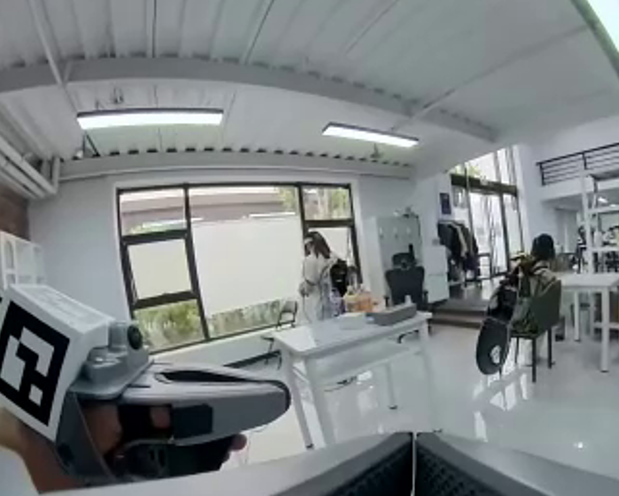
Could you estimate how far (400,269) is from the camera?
142.16 inches

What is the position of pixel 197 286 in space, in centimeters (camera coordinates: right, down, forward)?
(-159.8, 50.9, 429.2)

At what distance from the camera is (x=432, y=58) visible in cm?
230.7

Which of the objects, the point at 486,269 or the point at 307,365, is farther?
the point at 486,269

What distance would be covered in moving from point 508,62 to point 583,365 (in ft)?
9.56

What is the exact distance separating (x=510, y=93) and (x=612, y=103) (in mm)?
1294

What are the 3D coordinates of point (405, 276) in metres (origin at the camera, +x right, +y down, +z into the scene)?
(1.218, 0.358, 3.594)

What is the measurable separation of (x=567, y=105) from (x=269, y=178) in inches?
171.03

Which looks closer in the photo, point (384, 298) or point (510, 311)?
point (510, 311)

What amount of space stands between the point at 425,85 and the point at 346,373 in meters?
2.87

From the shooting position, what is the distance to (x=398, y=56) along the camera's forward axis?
92.09 inches

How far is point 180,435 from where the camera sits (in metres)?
0.15

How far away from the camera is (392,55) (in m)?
2.32

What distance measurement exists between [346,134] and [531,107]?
7.831 ft

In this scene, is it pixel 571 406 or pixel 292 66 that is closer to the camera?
pixel 571 406

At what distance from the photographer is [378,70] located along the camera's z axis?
2559 millimetres

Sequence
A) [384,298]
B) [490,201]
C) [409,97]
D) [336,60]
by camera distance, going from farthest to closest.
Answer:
[490,201] > [384,298] > [409,97] > [336,60]

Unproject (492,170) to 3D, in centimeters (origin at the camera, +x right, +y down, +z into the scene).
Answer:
(361.2, -174.9, 516.1)

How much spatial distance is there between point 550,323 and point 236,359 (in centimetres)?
393.6

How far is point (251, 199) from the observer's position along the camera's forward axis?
473.8 cm

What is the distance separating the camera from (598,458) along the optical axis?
69.5 centimetres

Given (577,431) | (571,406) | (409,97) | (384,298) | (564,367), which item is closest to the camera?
(577,431)

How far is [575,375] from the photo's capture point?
1505mm
